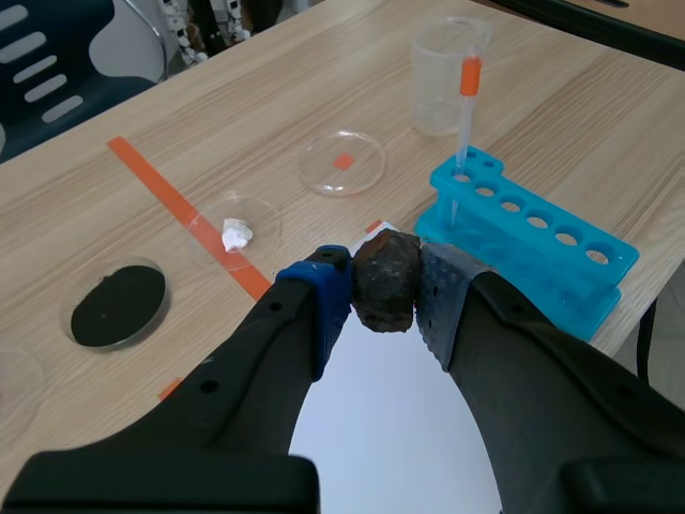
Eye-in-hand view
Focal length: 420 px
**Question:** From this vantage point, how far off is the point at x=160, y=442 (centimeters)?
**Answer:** 6.6 centimeters.

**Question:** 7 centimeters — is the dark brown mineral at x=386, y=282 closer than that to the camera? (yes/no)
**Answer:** No.

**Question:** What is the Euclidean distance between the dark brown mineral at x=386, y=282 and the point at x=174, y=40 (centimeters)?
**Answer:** 196.3 centimeters.

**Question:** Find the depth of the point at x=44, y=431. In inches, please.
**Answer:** 11.7 inches.

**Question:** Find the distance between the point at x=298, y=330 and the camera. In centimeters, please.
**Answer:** 10.4 centimeters.

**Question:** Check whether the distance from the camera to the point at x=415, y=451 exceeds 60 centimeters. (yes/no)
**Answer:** No.

